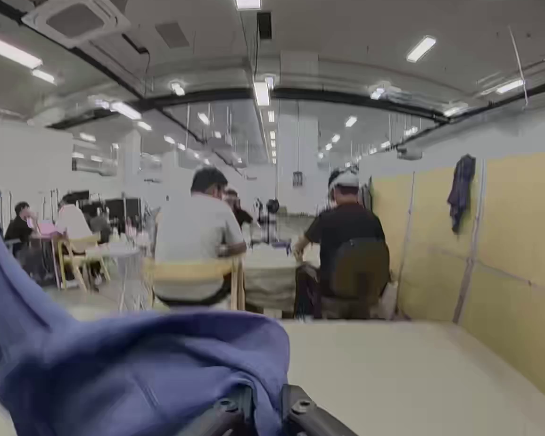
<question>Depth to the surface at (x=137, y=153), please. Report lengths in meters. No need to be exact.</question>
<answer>Somewhere near 7.23 meters.</answer>
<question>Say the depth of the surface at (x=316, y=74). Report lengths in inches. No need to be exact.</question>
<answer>Roughly 256 inches.</answer>
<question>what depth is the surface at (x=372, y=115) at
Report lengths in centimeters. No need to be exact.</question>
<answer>Close to 729 centimeters.</answer>
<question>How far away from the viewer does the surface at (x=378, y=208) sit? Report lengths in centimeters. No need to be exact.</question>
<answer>314 centimeters or so.</answer>
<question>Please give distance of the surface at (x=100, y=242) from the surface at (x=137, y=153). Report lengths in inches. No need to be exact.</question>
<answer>186 inches or so.</answer>
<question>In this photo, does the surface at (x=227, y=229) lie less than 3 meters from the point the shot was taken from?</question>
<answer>yes</answer>
